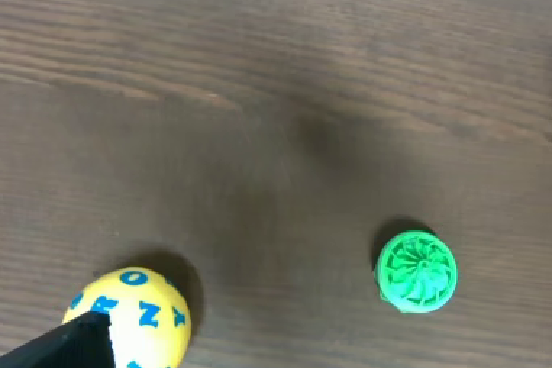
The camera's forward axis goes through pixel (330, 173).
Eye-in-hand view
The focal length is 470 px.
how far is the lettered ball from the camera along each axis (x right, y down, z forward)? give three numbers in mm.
-102, 63, 241
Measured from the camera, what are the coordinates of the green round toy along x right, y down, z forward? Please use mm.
54, 59, 298
